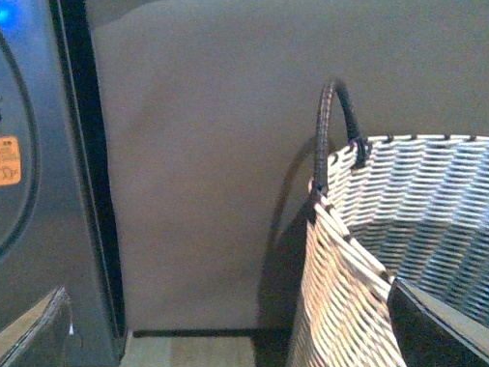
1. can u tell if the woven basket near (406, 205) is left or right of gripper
It's right for the woven basket.
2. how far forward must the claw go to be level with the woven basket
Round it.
Still 0.31 m.
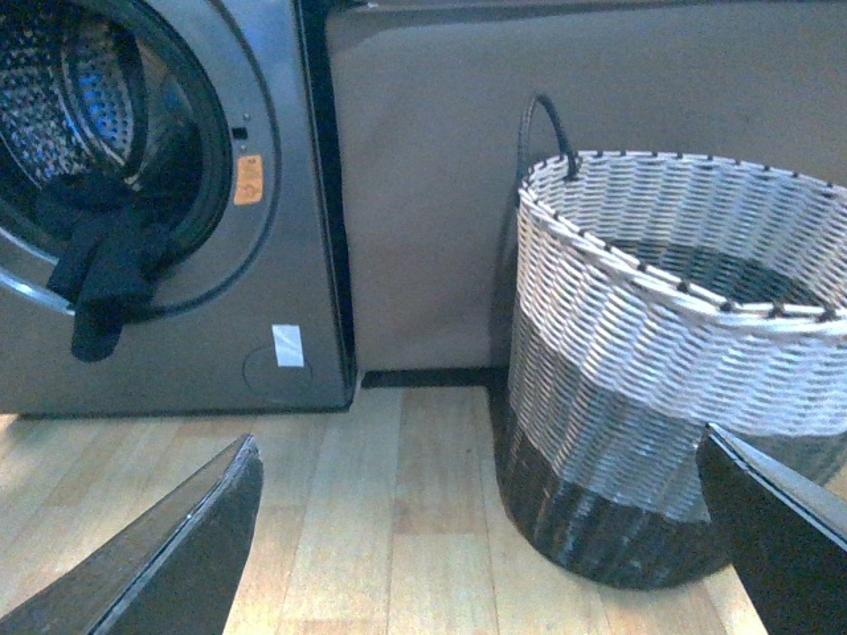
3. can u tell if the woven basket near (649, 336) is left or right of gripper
It's right for the woven basket.
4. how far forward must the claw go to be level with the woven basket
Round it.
Still 0.29 m.
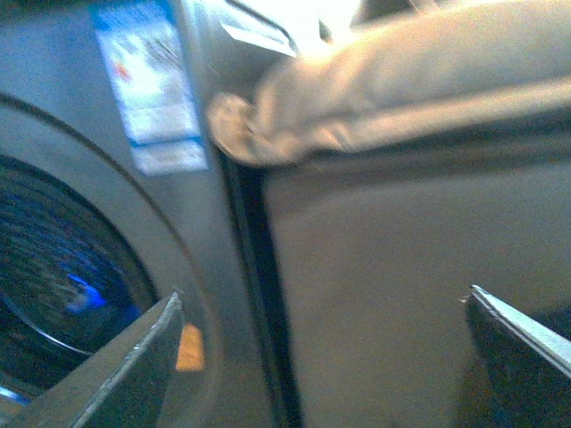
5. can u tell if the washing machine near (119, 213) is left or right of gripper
It's left for the washing machine.
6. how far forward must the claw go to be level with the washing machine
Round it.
Still 0.23 m.
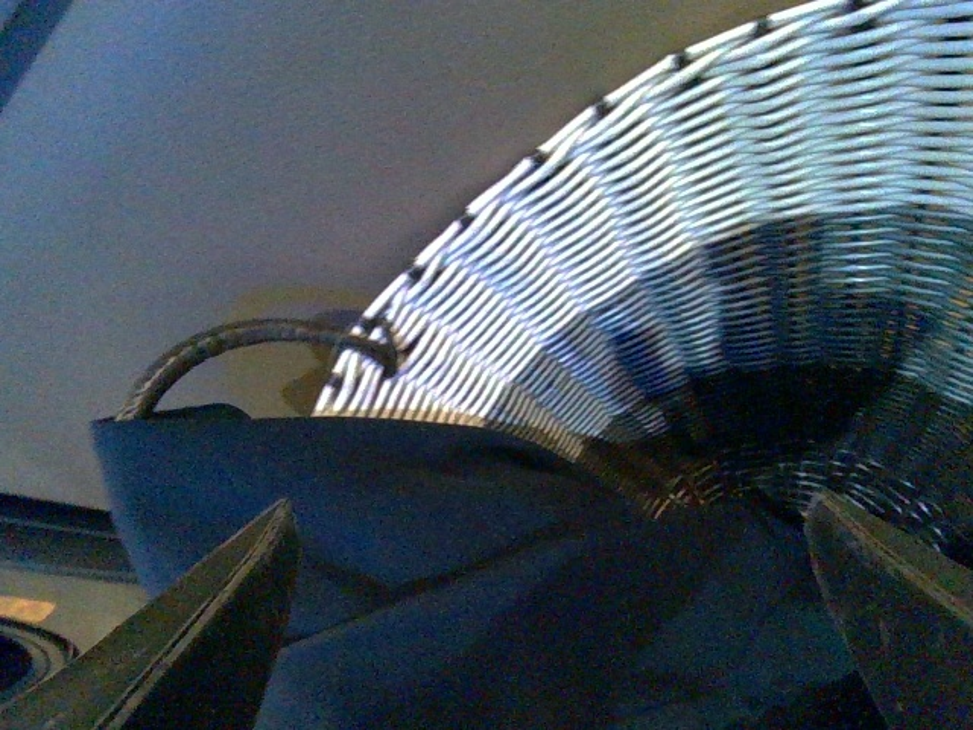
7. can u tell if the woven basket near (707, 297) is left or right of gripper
It's right for the woven basket.
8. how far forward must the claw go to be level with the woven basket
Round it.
Still 0.29 m.
